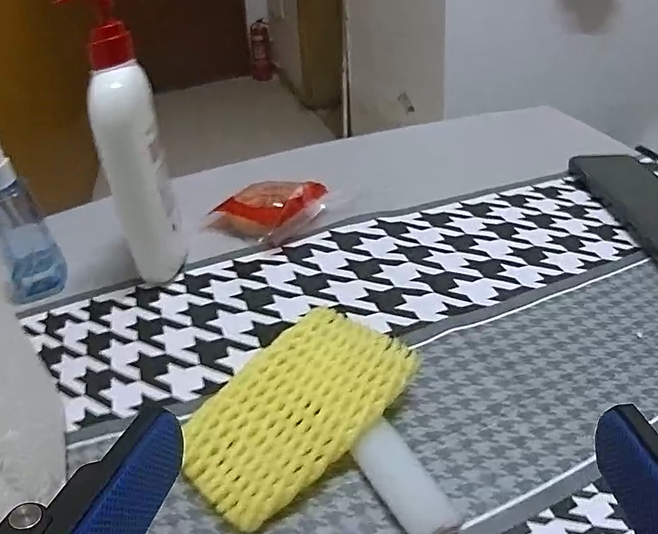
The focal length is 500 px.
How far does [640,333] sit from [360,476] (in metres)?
0.180

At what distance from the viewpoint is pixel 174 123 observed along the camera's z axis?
290.2cm

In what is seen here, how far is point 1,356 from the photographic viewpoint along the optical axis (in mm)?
179

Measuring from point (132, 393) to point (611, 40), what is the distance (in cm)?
170.8

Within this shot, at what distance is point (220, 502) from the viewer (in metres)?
0.184

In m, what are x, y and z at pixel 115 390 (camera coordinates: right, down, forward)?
(-0.121, 0.068, 0.257)

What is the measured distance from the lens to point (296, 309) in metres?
0.300

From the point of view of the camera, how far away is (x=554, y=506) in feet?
0.583

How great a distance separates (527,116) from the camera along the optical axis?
53.0 centimetres

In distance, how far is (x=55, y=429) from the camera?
0.215 m

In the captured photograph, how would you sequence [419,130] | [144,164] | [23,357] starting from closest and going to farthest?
1. [23,357]
2. [144,164]
3. [419,130]

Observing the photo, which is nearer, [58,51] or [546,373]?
[546,373]

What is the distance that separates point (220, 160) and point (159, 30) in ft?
5.450

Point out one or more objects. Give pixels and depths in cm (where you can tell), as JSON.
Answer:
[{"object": "yellow foam net sleeve", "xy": [295, 417]}, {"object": "black phone", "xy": [647, 211], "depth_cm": 32.9}, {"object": "white foam stick", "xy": [404, 482], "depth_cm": 18.9}, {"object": "red packet", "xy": [267, 197], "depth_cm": 36.5}, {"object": "white pump bottle", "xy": [132, 177], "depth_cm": 28.5}, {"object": "blue spray bottle", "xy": [19, 235], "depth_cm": 30.8}]

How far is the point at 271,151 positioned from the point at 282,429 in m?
2.283

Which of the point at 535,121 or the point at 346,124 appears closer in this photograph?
the point at 535,121

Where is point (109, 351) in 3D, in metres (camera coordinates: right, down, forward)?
(-0.135, 0.051, 0.282)

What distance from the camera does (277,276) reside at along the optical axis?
32.5cm
